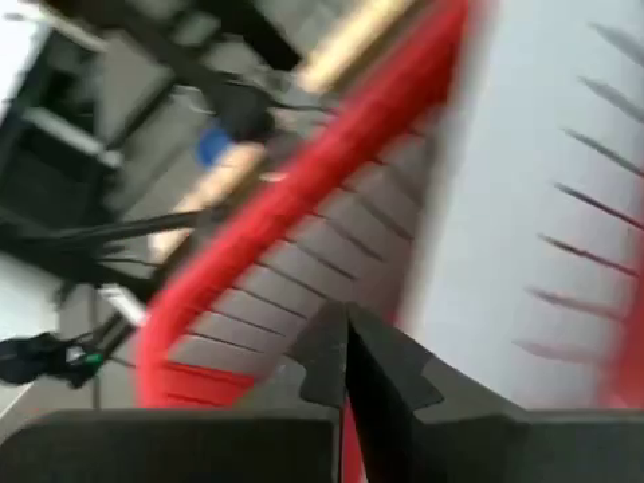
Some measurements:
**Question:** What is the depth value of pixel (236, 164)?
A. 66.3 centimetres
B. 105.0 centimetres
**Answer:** A

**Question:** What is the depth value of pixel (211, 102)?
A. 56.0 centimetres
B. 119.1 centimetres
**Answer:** A

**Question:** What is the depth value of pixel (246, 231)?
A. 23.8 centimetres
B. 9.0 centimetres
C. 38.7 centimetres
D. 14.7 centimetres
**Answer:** C

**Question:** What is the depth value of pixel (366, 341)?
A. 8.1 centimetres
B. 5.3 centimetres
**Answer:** A

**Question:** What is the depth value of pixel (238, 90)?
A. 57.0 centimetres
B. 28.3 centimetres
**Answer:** A

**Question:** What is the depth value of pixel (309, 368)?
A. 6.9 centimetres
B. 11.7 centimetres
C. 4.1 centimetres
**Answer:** A

